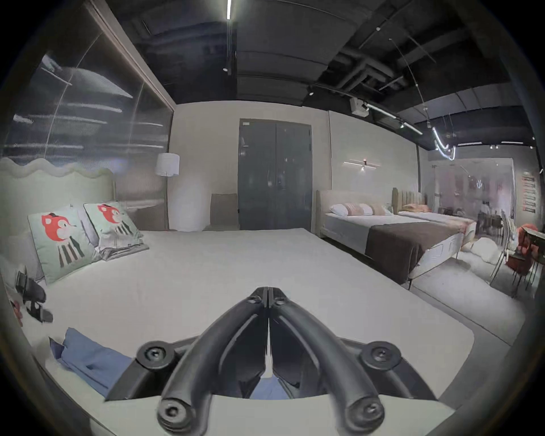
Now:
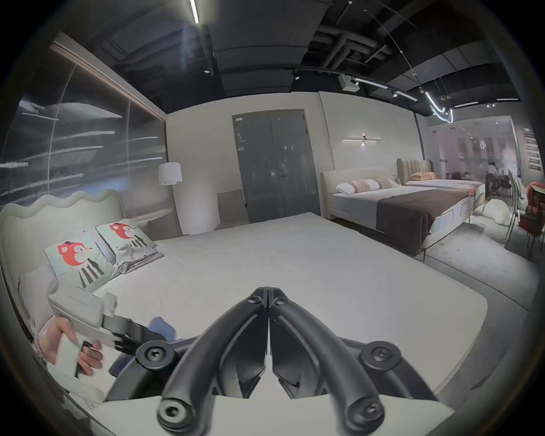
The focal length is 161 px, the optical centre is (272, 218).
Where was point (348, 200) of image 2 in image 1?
[340, 222]
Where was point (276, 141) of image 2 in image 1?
[279, 152]
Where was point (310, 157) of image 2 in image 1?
[309, 173]
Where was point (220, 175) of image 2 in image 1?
[217, 176]
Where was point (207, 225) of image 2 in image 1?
[195, 224]
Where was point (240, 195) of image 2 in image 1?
[234, 199]
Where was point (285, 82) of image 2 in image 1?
[298, 95]
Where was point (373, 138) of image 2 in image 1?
[374, 164]
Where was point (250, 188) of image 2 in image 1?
[245, 195]
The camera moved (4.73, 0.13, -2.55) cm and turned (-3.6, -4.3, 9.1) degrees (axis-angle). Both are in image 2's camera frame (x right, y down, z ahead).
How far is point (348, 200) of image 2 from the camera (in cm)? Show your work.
Match in image 1: (340, 222)
Lens distortion: too large to triangulate
Estimated depth ≈ 230.2 cm
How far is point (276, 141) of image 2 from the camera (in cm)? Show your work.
Match in image 1: (279, 152)
Lens distortion: too large to triangulate
Estimated depth ≈ 284.4 cm
